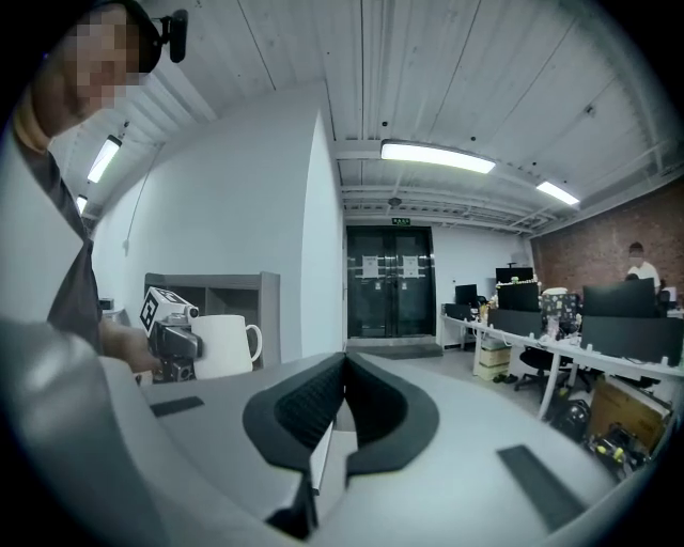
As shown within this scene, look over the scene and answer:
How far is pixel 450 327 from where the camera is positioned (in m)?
3.055

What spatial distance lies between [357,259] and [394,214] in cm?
123.0

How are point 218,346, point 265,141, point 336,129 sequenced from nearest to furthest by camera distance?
point 218,346 < point 265,141 < point 336,129

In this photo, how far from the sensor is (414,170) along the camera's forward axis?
1951mm

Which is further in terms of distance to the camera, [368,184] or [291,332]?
[368,184]

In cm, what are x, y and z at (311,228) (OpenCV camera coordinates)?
(-16.4, -23.0, 78.0)

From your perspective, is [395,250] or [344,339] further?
[395,250]

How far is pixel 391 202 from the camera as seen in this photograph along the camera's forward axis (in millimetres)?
2177

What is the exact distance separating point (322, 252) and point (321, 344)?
57.7cm

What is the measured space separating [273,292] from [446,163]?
72.80 inches

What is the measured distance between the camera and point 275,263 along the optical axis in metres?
0.650

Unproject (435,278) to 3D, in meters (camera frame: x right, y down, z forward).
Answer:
(1.992, 0.096, 3.253)

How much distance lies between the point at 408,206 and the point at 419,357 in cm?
301.3

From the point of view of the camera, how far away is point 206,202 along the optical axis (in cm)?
73.1

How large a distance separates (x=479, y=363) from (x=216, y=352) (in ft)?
9.603

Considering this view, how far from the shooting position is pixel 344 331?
3.028 m

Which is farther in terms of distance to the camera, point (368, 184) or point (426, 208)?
point (426, 208)

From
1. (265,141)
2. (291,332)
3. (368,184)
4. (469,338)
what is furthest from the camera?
(469,338)

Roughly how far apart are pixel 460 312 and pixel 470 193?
2.035m

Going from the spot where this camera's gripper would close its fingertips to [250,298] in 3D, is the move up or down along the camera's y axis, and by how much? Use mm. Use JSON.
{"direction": "down", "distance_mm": 53}

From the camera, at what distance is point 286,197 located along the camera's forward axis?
68.3 cm

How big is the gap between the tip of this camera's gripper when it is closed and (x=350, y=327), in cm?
344.4

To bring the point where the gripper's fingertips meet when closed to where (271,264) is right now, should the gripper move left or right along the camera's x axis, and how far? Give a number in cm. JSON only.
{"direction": "left", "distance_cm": 30.1}

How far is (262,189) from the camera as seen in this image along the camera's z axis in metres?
0.701

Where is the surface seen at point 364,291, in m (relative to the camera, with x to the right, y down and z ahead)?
(0.443, 0.372, 3.433)

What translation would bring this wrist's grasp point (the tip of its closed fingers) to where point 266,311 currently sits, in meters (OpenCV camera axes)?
(-0.267, 0.079, 0.422)

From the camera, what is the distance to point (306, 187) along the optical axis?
26.86 inches
